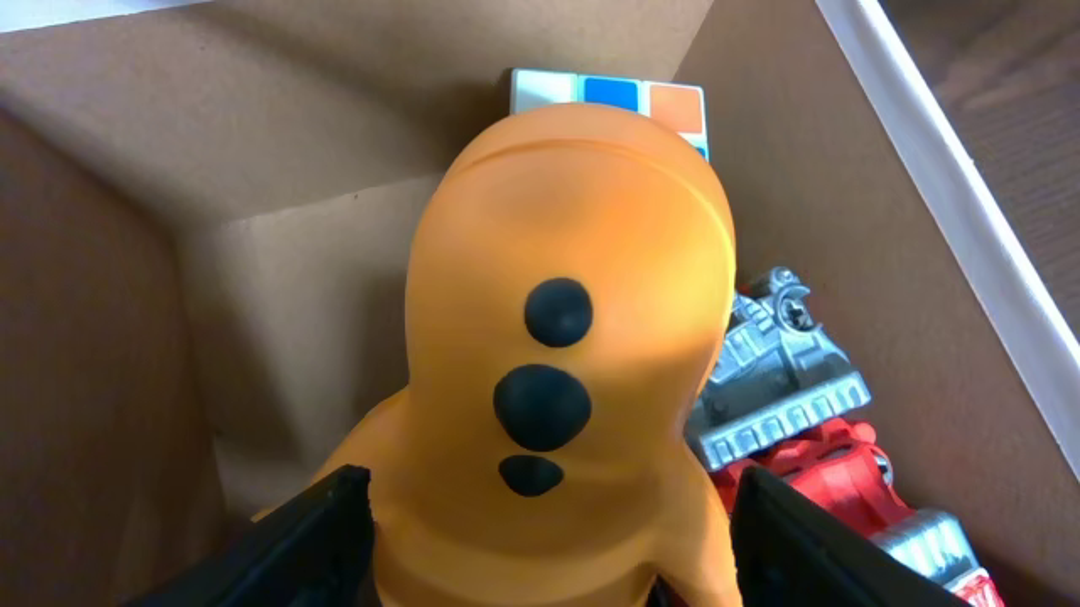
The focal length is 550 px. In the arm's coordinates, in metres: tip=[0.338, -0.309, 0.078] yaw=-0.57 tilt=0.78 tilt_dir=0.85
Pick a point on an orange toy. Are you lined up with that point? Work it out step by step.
Orange toy: at (545, 504)
Where the gripper would land if lowered vertically: (538, 497)
Gap right in the image ≈ 0.001 m
Gap up in the image ≈ -0.002 m
Image right, in the arm's axes = (cos(yaw), sin(yaw)) = (cos(-0.57), sin(-0.57)) = (0.842, -0.540)
Image up, in the arm's axes = (-sin(yaw), cos(yaw)) = (0.540, 0.842)
Move = gap right × image right + gap up × image up = 0.001 × (0.842, -0.540) + (-0.002) × (0.540, 0.842) = (0.000, -0.002) m
New position = tip + move = (0.338, -0.309) + (0.000, -0.002) = (0.338, -0.311) m
Length of the move = √(0.000² + (-0.002)²) = 0.002 m
Lined up (within 0.02 m)? 0.002 < 0.02, so yes
